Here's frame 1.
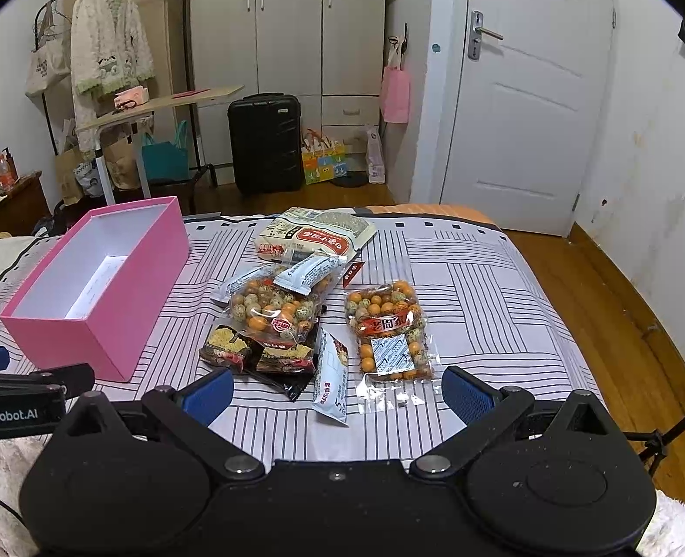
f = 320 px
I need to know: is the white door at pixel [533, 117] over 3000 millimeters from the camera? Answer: No.
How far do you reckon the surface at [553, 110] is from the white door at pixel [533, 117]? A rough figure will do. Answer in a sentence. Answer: The estimated distance from the white door at pixel [533, 117] to the surface at [553, 110] is 115 millimeters.
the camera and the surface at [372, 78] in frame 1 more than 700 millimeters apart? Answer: Yes.
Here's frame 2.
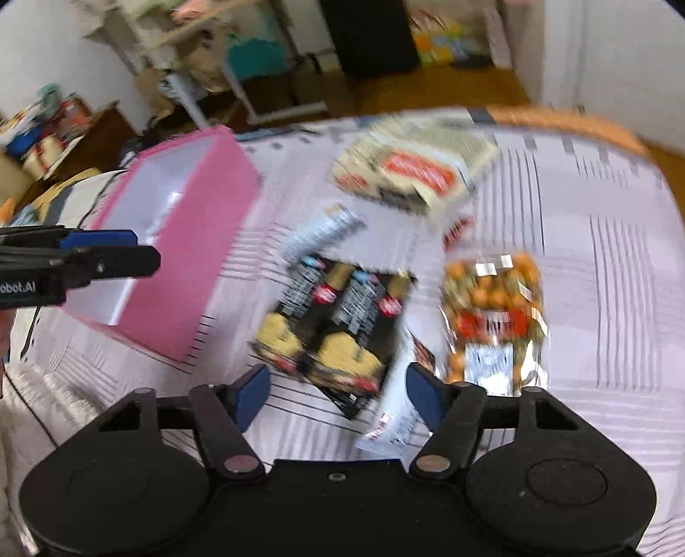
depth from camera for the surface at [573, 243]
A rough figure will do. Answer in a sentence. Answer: In camera coordinates, the surface at [573, 243] has a depth of 250 millimeters.
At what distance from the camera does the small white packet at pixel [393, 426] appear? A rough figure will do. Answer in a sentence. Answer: The small white packet at pixel [393, 426] has a depth from the camera of 207 millimeters.
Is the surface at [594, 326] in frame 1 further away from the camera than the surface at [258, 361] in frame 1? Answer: Yes.
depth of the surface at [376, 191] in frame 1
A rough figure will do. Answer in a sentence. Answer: Relative to the camera, the surface at [376, 191] in frame 1 sits at a depth of 1673 millimeters.
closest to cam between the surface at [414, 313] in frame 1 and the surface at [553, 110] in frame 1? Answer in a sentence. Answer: Weighing the surface at [414, 313] in frame 1 against the surface at [553, 110] in frame 1 for camera distance, the nearer is the surface at [414, 313] in frame 1.
